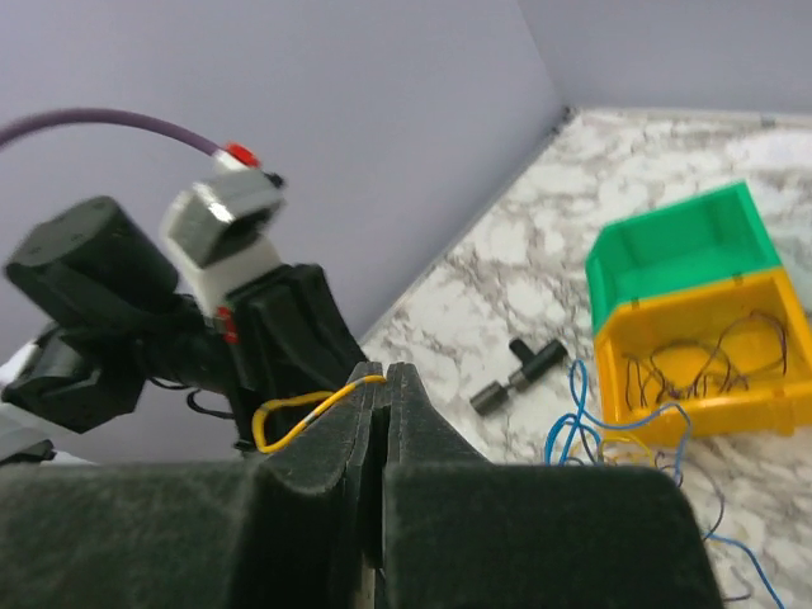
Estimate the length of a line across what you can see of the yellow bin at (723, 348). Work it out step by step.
Physical size ≈ 13.4 cm
Edge pixels: (702, 287), (704, 435)
Apparent size = √((704 - 702)² + (435 - 287)²) = 148 px
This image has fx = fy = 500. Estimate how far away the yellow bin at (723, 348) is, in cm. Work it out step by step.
Depth = focal length × physical size / apparent size = 500 × 13.4 / 148 = 45.3 cm
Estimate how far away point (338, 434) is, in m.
0.09
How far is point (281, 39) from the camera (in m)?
0.66
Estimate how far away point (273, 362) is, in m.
0.26
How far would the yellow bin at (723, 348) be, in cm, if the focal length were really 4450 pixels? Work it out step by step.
Depth = focal length × physical size / apparent size = 4450 × 13.4 / 148 = 402.9 cm
